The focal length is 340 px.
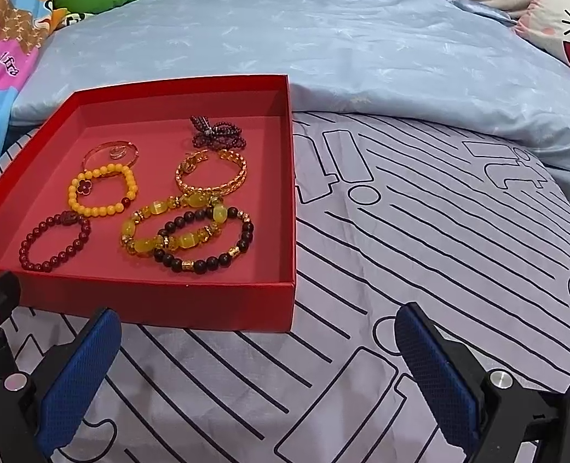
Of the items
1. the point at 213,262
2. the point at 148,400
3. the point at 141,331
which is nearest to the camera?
the point at 148,400

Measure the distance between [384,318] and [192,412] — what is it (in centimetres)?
12.0

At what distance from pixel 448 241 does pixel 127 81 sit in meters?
0.365

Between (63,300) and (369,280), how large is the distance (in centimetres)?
18.8

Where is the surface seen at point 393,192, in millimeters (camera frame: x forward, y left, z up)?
(263, -88, 30)

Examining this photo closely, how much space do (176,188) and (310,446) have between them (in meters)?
0.213

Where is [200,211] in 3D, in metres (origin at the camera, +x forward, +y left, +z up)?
(0.239, 0.061, 0.014)

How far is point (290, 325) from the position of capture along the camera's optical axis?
0.178 metres

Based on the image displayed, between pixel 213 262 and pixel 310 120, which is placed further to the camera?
pixel 310 120

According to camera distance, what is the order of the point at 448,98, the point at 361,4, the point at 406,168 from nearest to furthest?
the point at 406,168 < the point at 448,98 < the point at 361,4

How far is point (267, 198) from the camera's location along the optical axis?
258mm

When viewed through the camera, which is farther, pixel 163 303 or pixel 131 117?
pixel 131 117

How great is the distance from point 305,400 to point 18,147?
41.2 cm

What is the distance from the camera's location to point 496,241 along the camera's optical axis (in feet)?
0.757

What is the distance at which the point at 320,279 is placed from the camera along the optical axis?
210 mm

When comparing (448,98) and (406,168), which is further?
(448,98)

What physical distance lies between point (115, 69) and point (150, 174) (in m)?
0.204

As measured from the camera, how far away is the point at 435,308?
0.639 feet

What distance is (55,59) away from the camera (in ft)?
1.328

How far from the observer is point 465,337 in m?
0.180

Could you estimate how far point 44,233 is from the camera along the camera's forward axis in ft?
0.744

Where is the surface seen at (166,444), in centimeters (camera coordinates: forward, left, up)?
(13.9, 5.7, -10.8)

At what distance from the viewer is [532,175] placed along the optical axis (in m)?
0.295
